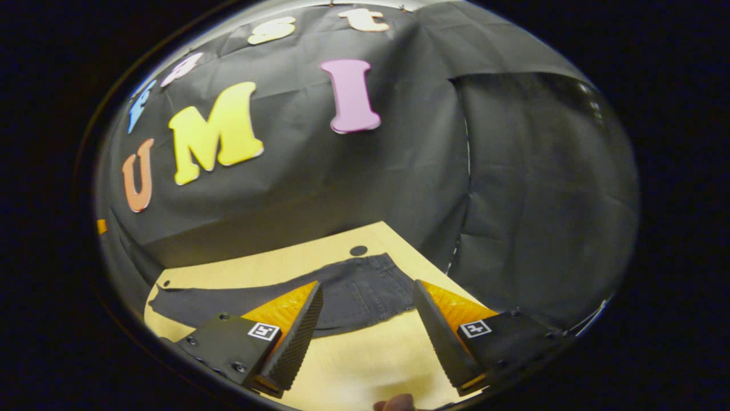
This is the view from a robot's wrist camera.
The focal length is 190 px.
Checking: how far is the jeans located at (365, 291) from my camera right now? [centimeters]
32.2 centimeters
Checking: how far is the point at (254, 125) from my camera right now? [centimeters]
40.3 centimeters
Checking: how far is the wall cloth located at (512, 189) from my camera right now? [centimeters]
54.8 centimeters
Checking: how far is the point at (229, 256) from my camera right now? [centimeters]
50.3 centimeters
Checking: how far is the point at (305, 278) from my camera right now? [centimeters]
39.1 centimeters
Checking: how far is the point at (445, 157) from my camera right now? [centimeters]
63.7 centimeters
